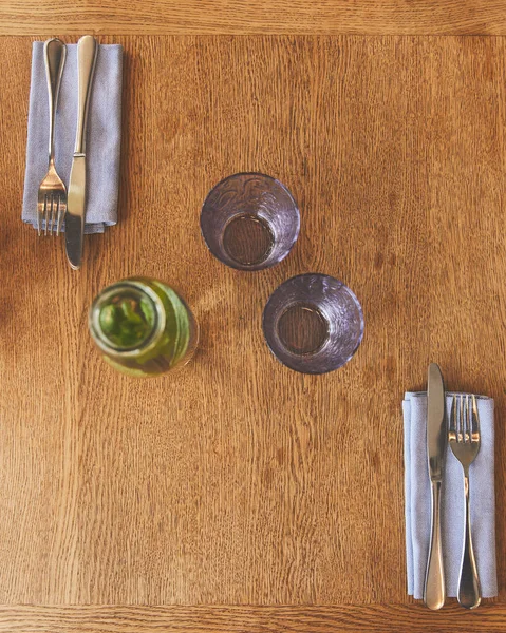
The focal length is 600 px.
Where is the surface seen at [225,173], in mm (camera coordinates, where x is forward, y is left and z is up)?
(801, 37, 191)

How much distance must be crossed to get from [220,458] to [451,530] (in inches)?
12.0

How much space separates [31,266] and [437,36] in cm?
63

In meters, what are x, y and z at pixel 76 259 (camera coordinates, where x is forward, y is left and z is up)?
(0.78, 0.23, 0.07)

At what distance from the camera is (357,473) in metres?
0.77

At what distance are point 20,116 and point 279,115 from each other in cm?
35

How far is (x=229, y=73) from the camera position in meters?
0.81

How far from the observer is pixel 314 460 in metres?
0.77

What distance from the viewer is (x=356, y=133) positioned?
802 mm

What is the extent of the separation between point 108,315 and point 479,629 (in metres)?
0.60

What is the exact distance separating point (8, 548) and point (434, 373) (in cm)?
59

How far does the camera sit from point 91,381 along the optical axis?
2.56 ft

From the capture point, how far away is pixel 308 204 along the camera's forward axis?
79cm

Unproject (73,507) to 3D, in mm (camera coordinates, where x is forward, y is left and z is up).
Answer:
(766, 230, -245)

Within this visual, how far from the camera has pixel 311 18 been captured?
82 cm

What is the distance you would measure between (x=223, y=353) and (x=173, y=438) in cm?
13

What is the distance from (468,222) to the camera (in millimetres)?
791

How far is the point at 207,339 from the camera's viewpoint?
779mm
